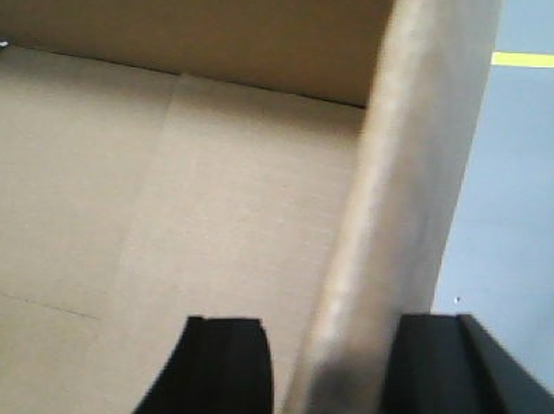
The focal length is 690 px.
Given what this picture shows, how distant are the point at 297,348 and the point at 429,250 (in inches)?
7.50

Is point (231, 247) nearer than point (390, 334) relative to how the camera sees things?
No

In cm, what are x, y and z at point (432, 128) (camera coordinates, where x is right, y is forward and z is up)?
(2.4, 10.7, 1.2)

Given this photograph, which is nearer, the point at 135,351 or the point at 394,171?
the point at 394,171

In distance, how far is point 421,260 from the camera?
0.390 ft

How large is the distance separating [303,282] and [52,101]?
162mm

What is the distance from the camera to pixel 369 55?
0.28 meters

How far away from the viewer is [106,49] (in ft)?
1.09

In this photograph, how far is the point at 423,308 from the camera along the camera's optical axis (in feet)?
0.45

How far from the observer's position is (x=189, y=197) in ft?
1.11

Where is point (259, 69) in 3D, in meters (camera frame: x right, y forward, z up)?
(-0.008, 0.311, 0.062)

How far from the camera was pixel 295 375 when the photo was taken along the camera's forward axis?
0.312 feet

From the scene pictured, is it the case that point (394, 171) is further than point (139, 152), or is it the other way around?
point (139, 152)

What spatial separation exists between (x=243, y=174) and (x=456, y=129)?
20.4cm

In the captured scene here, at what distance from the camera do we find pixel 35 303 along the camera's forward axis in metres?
0.34

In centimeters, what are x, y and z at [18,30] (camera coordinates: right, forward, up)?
(-12.3, 33.9, 8.5)

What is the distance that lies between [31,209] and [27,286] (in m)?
0.04

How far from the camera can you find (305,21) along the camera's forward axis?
26.7cm

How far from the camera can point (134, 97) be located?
0.35 metres

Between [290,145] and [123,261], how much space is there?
9.8 cm

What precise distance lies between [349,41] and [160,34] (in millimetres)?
86
